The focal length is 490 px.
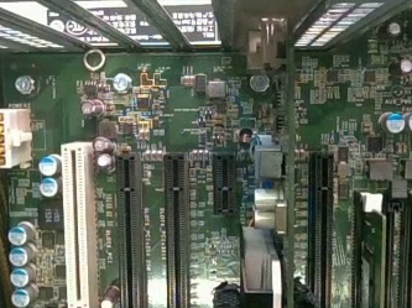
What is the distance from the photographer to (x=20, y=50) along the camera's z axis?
20.1 centimetres

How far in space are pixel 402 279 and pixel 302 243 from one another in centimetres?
4.7

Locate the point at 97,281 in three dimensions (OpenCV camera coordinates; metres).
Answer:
(-0.047, 0.055, 0.214)

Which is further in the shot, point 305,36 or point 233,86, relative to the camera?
point 233,86

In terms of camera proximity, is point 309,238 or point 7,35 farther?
point 309,238

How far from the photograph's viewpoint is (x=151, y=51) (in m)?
0.207

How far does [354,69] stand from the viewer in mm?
202

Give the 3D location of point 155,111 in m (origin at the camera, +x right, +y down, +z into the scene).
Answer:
(-0.021, -0.018, 0.210)

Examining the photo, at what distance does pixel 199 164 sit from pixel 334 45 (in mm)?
75

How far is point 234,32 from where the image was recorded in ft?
0.546

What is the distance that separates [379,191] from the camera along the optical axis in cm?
20.4

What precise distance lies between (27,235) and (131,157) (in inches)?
2.20

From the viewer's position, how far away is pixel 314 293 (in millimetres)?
209

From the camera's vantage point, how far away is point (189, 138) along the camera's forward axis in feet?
0.688

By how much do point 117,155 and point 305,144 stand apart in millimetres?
79

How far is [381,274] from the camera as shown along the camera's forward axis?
7.93 inches

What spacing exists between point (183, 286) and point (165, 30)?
0.112 metres

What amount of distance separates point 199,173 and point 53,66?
7.7 centimetres

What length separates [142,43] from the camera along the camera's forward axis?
0.635 feet

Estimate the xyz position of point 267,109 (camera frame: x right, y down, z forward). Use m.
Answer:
(0.027, -0.019, 0.207)

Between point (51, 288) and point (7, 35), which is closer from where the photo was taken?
point (7, 35)
